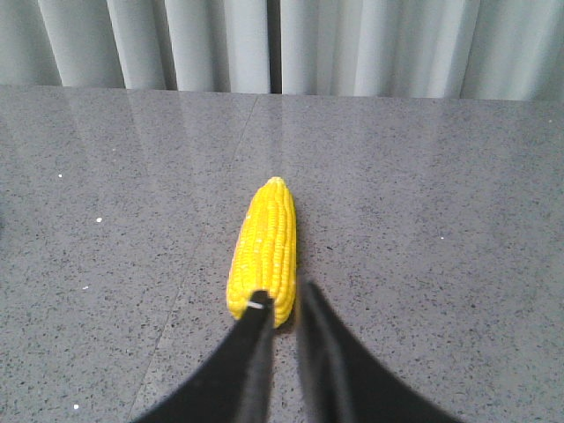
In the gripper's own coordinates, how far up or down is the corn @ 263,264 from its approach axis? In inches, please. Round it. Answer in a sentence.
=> It's 3 inches down in the gripper's frame.
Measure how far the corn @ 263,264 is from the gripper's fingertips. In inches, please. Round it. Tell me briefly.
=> 8 inches.
